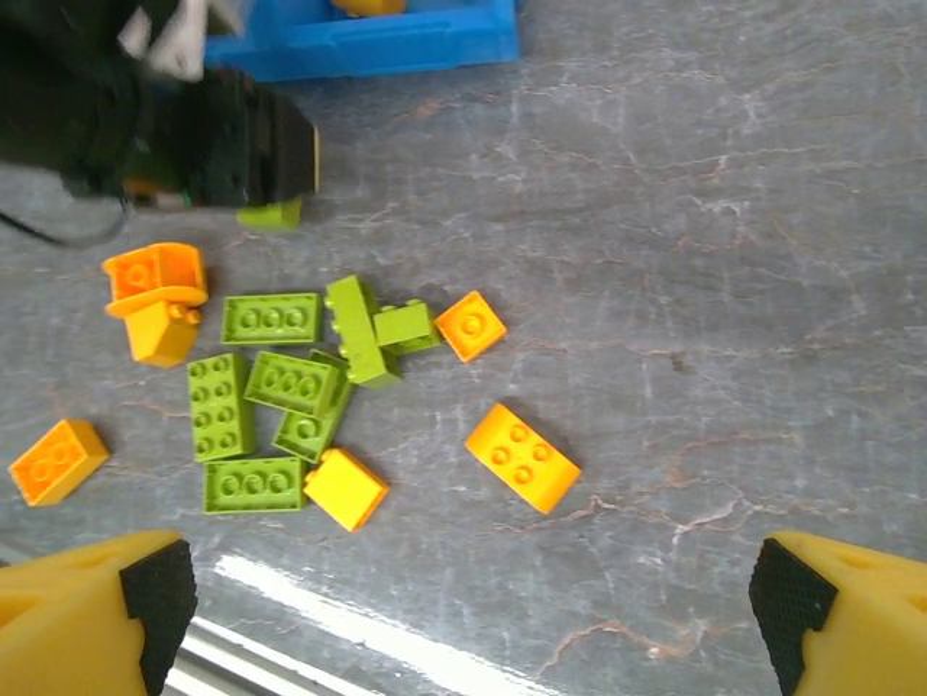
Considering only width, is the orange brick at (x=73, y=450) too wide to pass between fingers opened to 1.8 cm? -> Yes
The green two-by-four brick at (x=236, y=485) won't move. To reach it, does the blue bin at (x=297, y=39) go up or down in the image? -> down
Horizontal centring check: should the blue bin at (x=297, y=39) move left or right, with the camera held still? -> right
